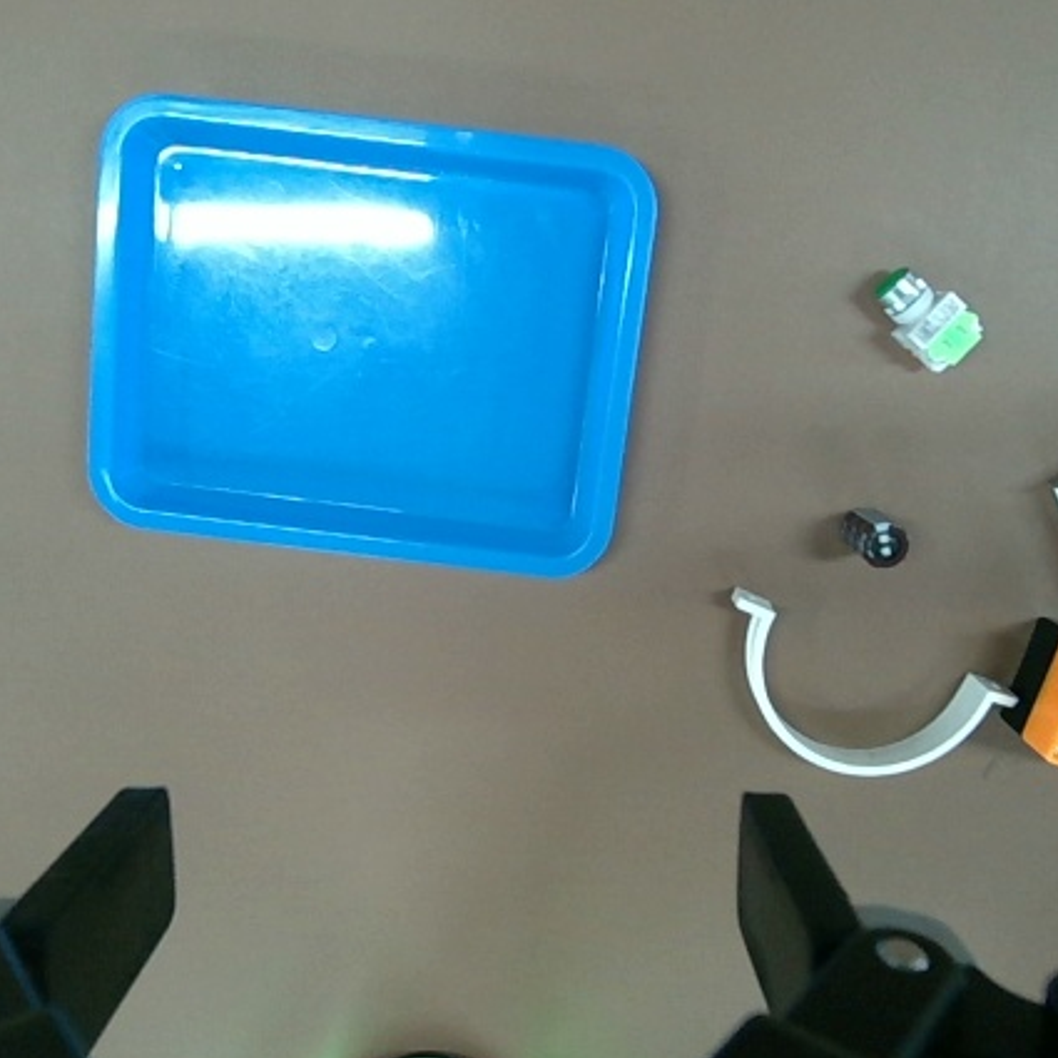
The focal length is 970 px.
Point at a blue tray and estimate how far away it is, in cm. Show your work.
Position in the image: (367, 324)
Endpoints: (96, 305), (633, 367)
Apparent span = √((633 - 96)² + (367 - 305)²) = 541 px
Actual span ≈ 33.0 cm
Distance from the camera = focal length · actual span / apparent span = 970 · 33.0 / 541 = 59.2 cm
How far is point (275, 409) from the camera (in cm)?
62.4
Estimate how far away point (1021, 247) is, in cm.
59.6
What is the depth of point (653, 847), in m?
0.680
